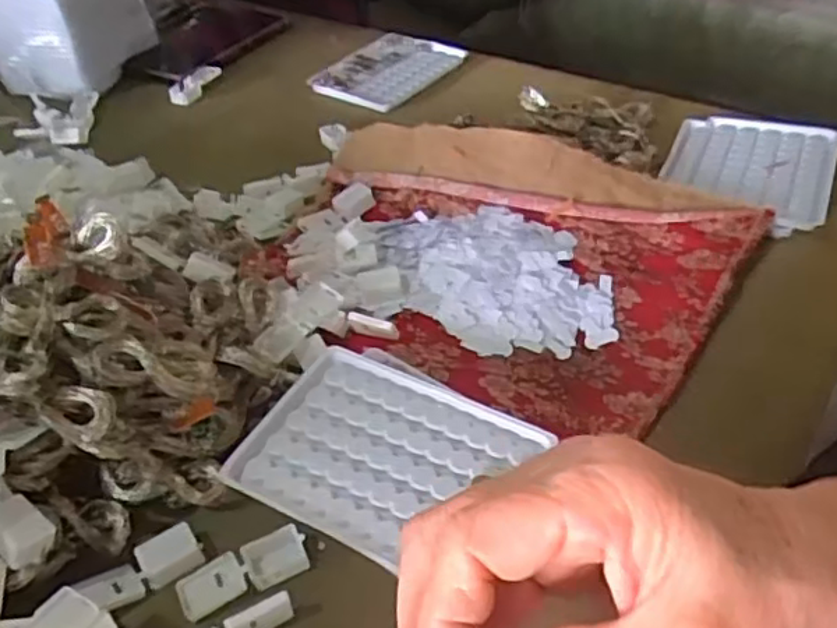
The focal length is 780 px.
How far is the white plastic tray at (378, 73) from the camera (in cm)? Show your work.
Edge pixels: (308, 85), (467, 52)
Actual size ≈ 14.9 cm
Size in pixels = √((467 − 308)² + (85 − 52)²) = 162 px
Distance from the camera = focal length × actual size ÷ size in pixels = 780 × 14.9 ÷ 162 = 71.7 cm
